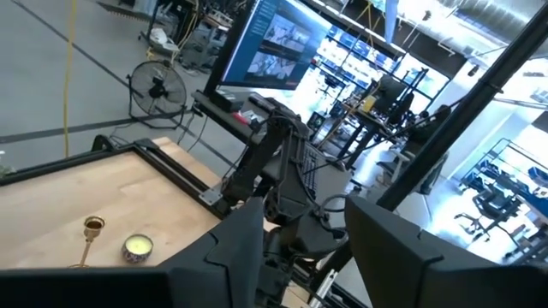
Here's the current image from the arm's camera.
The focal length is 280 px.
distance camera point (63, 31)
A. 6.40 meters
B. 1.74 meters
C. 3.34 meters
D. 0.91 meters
C
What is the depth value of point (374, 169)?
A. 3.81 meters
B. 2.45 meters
A
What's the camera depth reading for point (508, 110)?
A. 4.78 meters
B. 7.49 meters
A
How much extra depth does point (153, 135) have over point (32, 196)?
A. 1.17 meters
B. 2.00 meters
B
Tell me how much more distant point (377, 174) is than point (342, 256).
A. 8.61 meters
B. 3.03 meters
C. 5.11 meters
B
